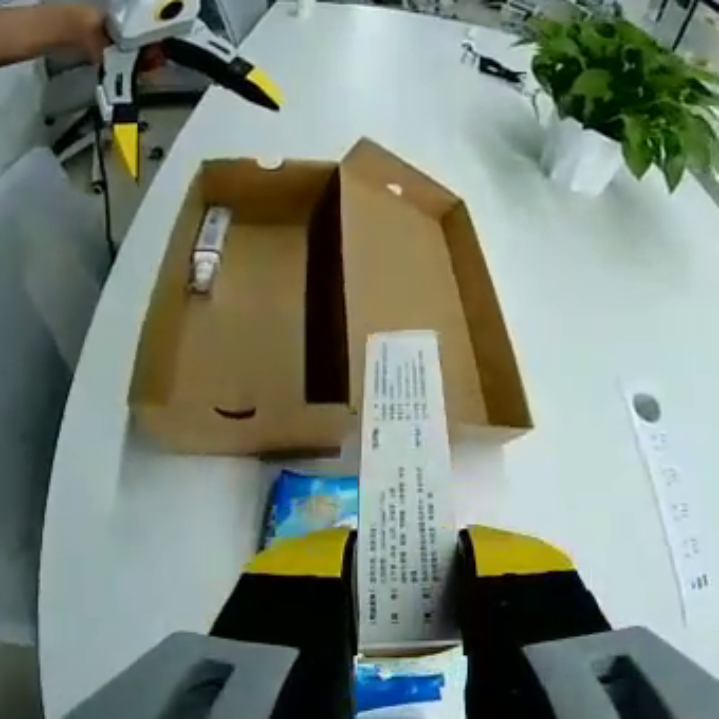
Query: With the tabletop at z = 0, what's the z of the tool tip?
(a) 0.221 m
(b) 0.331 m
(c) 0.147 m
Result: a
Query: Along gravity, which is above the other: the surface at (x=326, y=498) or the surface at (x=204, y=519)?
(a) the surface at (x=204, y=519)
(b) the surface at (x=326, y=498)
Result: b
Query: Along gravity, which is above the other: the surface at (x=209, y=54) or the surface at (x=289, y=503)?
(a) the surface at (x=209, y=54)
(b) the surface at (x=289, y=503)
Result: a
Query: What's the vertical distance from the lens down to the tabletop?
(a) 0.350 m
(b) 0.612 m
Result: a
